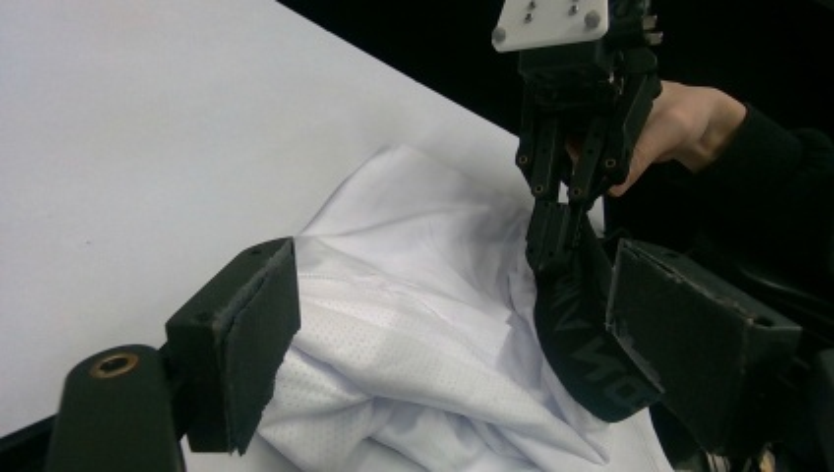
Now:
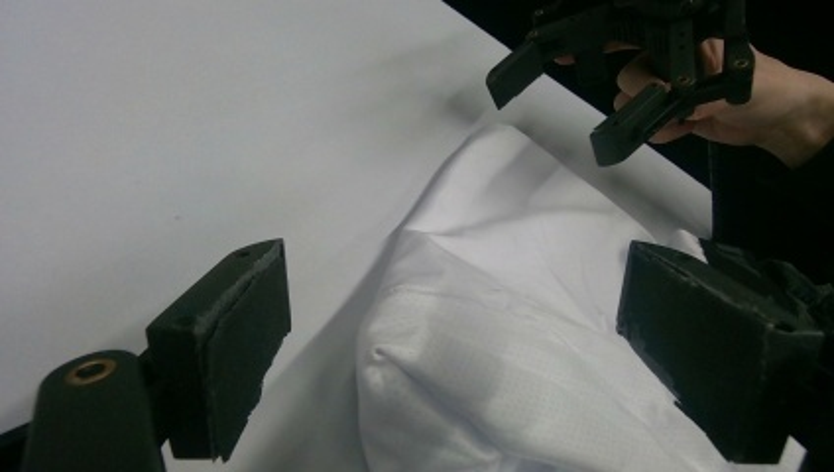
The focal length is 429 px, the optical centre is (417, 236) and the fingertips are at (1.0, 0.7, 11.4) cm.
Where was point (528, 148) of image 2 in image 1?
[422, 163]
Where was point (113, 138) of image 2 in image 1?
[26, 181]
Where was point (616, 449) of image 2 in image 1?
[467, 384]
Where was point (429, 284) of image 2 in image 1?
[306, 270]
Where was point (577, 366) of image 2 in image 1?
[438, 326]
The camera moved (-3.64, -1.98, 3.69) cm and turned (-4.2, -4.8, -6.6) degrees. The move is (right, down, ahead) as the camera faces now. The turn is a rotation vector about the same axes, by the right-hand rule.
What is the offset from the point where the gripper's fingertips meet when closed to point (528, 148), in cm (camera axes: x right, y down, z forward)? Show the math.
Match in image 1: (422, 163)
Lens distortion: small
Without the rotation = (422, 163) rotated by (4.2, 4.8, 6.6) degrees = (469, 133)
Shift in x = 469 − 528 = -59 px
Pixels from centre = 469 − 417 = 52 px
Depth = (focal length × move right − pixels from centre × move ahead) / shift = (429 × (-3.64) − 52 × 3.69) / (-59) = (-1561.56 − 191.88) / (-59) = -1753.44 / (-59) = 29.7 cm
Right of the camera = (x − centre x) × depth / focal length = (528 − 417) × 29.7 / 429 = 7.7 cm
Down from the camera = (y − centre y) × depth / focal length = (148 − 236) × 29.7 / 429 = -6.1 cm
Offset = (right, down, depth) − fingertips = (7.7, -6.1, 29.7) − (1.0, 0.7, 11.4) = (6.7, -6.8, 18.3) cm
Between the fingers? no
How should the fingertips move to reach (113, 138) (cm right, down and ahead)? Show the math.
Match in image 1: (26, 181)
Lens distortion: small
Without the rotation = (26, 181) rotated by (4.2, 4.8, 6.6) degrees = (92, 113)
Shift in y = 113 − 138 = -25 px
Pixels from centre = 113 − 236 = -123 px
Depth = (focal length × move down − pixels from centre × move ahead) / shift = (429 × (-1.98) − (-123) × 3.69) / (-25) = (-849.42 − (-453.87)) / (-25) = -395.55 / (-25) = 15.8 cm
Right of the camera = (x − centre x) × depth / focal length = (113 − 417) × 15.8 / 429 = -11.2 cm
Down from the camera = (y − centre y) × depth / focal length = (138 − 236) × 15.8 / 429 = -3.6 cm
Offset = (right, down, depth) − fingertips = (-11.2, -3.6, 15.8) − (1.0, 0.7, 11.4) = (-12.2, -4.3, 4.4) cm
Between the fingers? no
